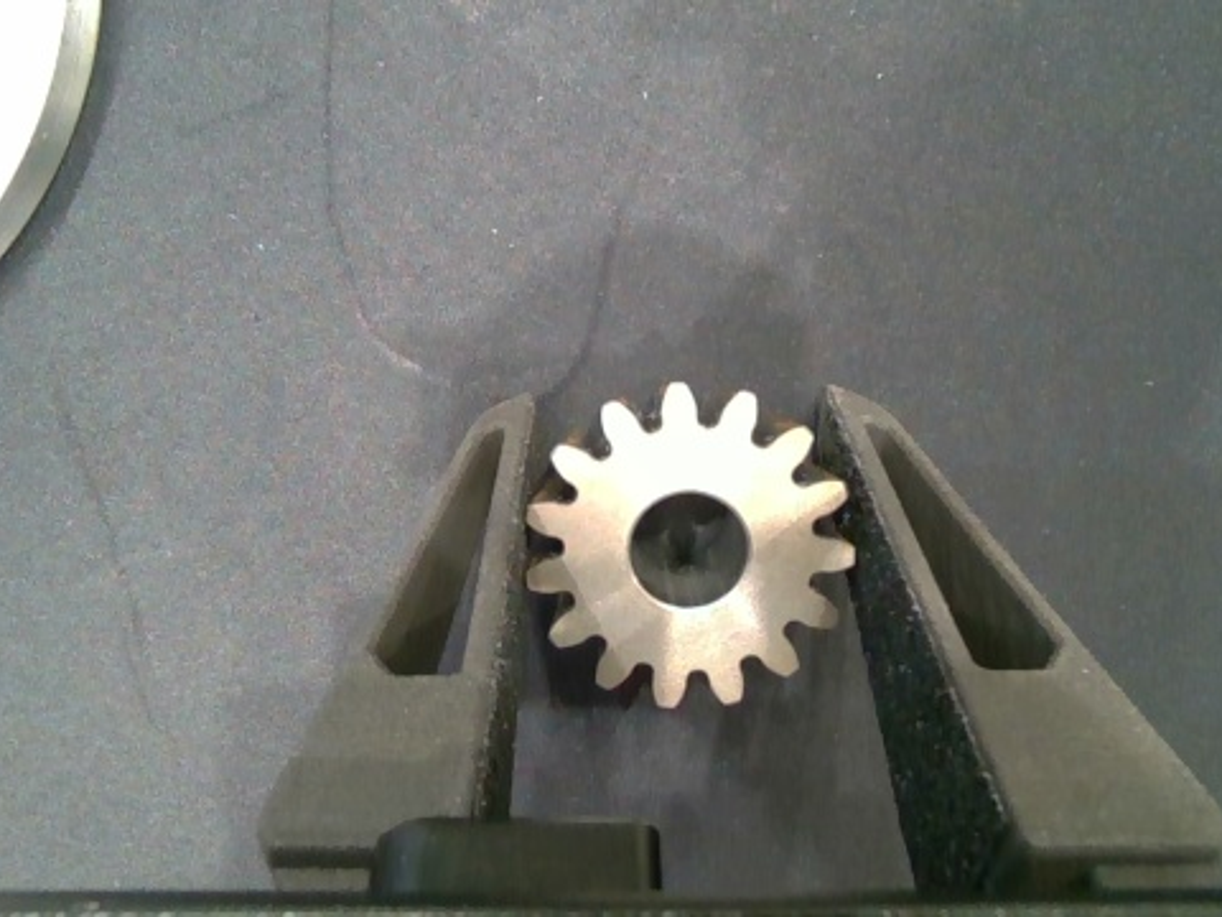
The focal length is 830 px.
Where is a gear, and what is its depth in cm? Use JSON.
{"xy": [686, 564], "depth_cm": 11.9}
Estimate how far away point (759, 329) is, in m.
0.122
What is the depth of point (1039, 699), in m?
0.072
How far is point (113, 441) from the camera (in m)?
0.129
